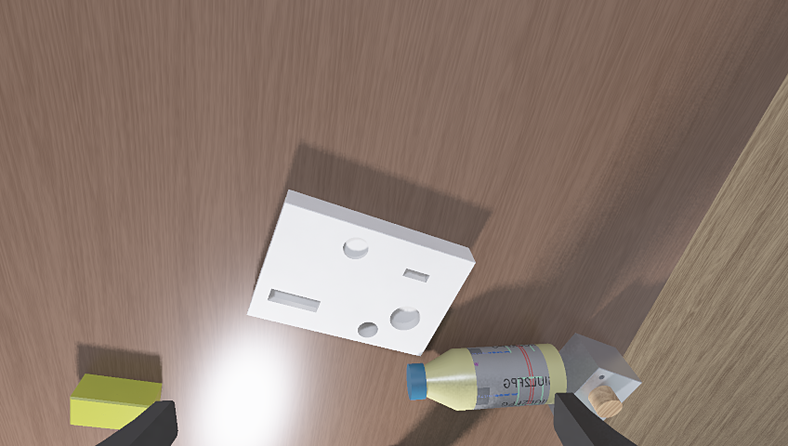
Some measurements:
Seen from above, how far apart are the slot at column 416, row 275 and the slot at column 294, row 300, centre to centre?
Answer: 9.5 cm
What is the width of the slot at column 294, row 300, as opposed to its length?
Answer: 1.2 cm
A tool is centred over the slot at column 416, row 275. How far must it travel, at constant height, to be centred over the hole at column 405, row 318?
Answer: 4.2 cm
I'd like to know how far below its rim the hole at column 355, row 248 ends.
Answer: 0.3 cm
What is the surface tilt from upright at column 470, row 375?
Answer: 38°
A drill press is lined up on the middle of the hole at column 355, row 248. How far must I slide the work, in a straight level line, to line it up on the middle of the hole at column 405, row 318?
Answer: 7.8 cm
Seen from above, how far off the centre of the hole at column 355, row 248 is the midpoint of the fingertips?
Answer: 5.9 cm
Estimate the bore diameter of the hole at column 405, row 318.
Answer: 2.5 cm
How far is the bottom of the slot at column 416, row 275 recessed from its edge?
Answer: 0.7 cm
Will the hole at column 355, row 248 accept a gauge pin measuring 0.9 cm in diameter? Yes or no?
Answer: yes
